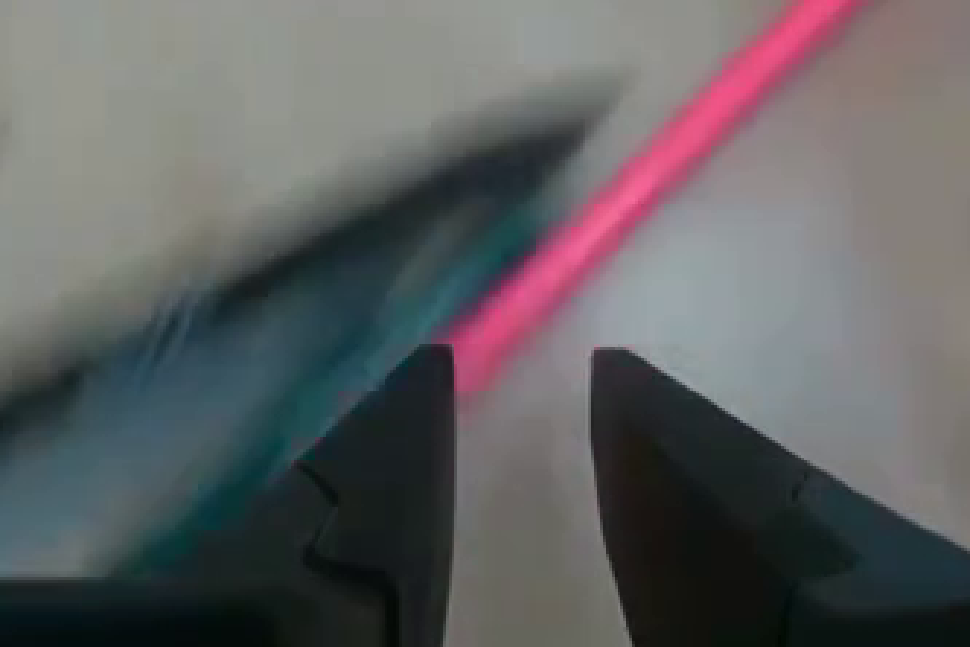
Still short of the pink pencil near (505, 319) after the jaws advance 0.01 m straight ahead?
yep
